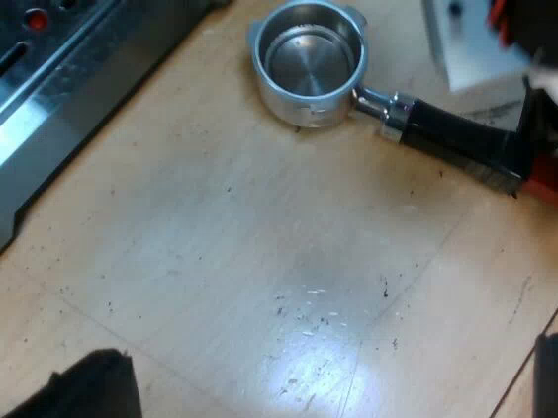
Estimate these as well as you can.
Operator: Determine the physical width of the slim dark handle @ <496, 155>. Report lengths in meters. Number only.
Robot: 0.024
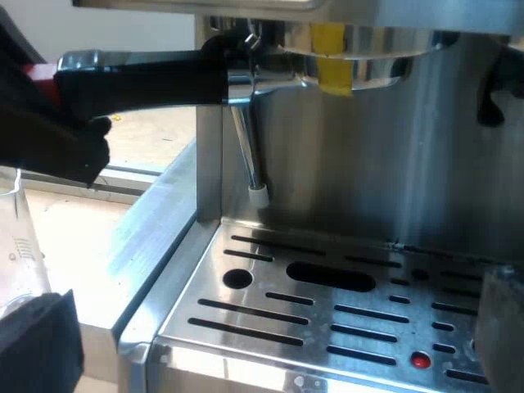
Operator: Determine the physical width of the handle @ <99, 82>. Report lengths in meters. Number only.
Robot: 0.025
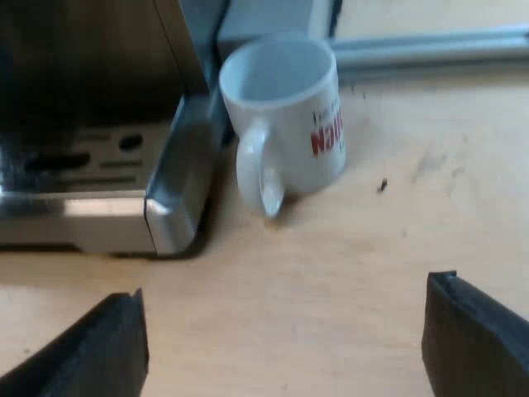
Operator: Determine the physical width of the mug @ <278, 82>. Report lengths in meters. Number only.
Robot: 0.074
